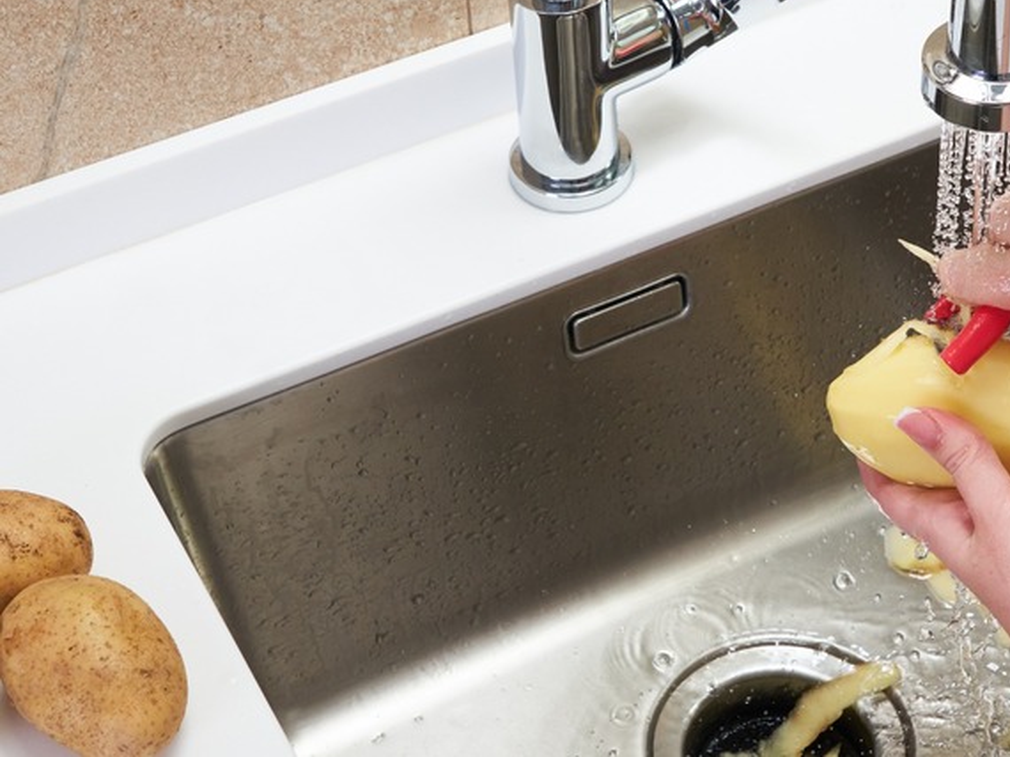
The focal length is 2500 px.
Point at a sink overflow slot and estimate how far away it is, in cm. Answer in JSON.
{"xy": [628, 314], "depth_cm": 109.6}
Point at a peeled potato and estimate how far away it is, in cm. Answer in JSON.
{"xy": [982, 396], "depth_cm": 97.1}
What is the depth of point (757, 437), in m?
1.18
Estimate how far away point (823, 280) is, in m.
1.14
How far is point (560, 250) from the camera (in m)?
1.06
